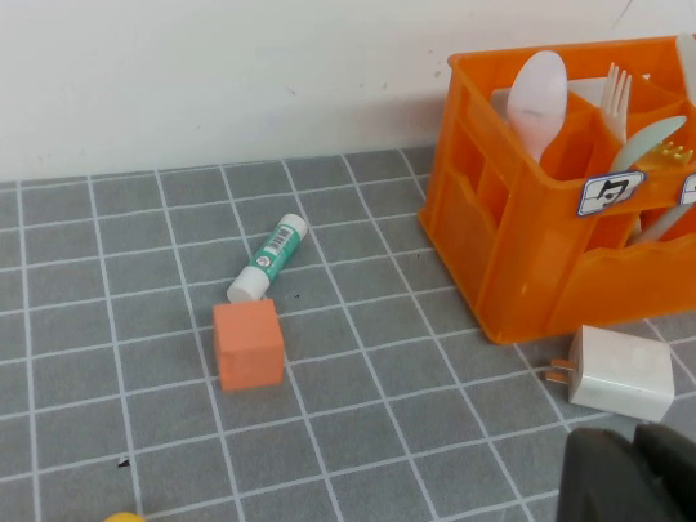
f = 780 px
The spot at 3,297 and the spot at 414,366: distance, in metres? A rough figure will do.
About 0.27 m, straight-line.
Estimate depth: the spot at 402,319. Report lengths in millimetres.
Estimated at 514 mm.
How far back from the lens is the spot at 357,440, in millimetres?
Around 439 mm.
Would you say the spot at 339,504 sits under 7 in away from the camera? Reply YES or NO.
NO
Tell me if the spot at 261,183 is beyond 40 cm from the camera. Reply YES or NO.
YES
